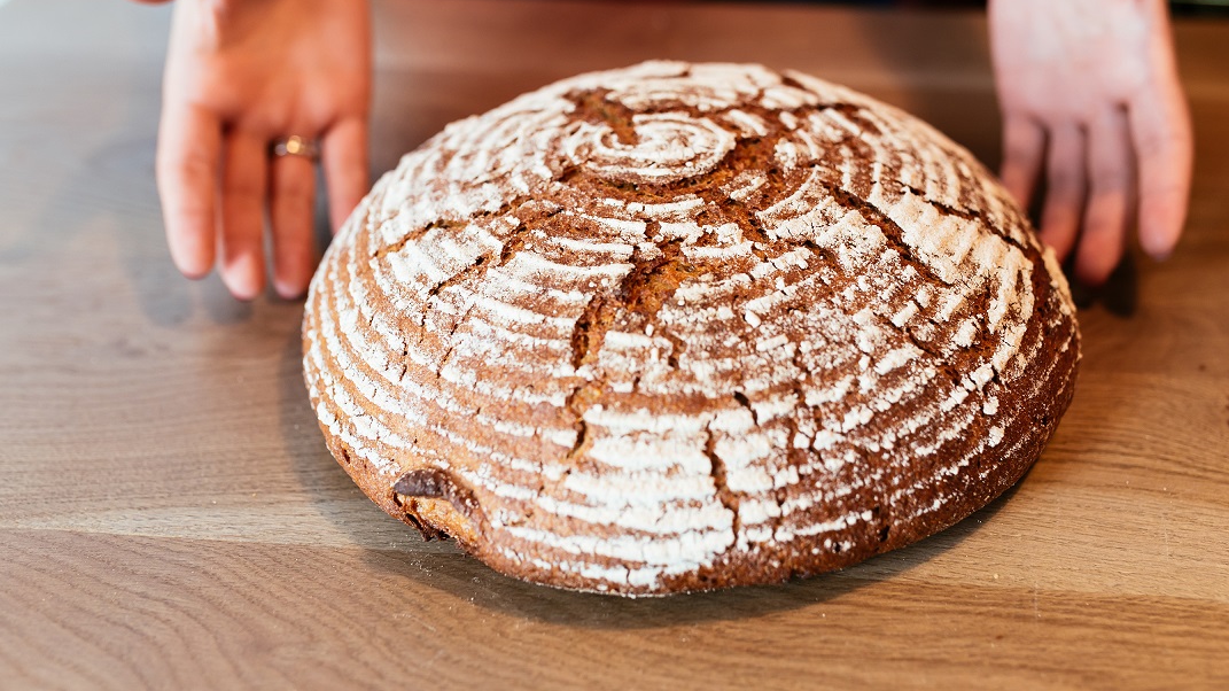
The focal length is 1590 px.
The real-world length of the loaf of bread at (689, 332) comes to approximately 28.5cm.
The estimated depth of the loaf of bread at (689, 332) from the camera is 57.5cm.
